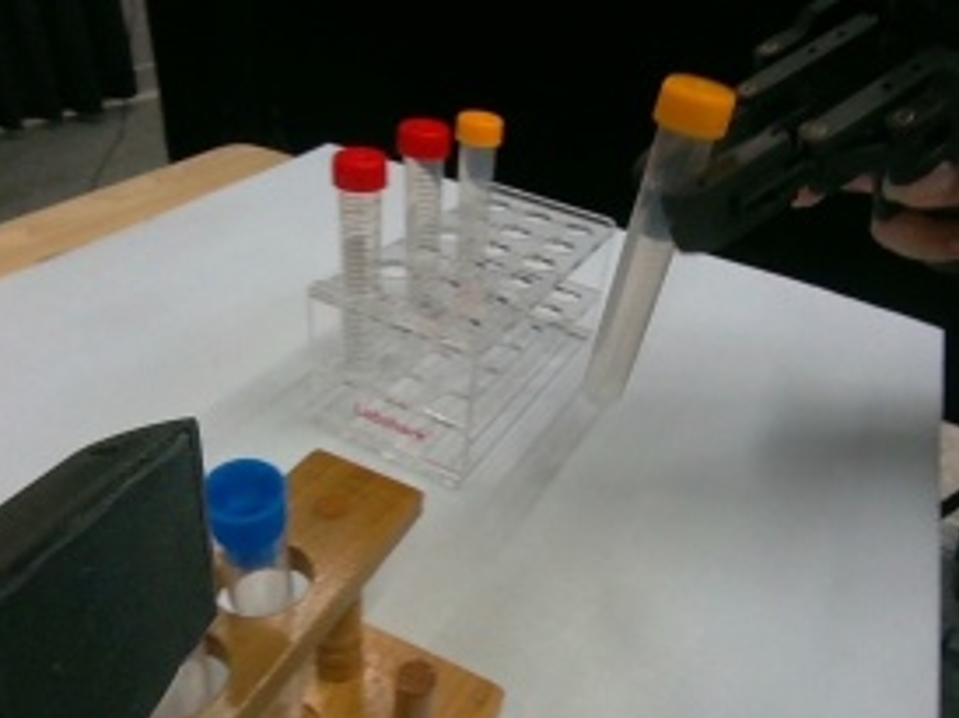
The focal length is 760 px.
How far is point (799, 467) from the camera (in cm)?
37.3
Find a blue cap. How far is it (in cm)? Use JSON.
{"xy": [246, 481], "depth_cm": 15.1}
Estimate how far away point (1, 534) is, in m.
0.063
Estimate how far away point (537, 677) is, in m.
0.263
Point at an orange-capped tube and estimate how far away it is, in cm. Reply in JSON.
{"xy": [698, 99], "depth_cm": 21.2}
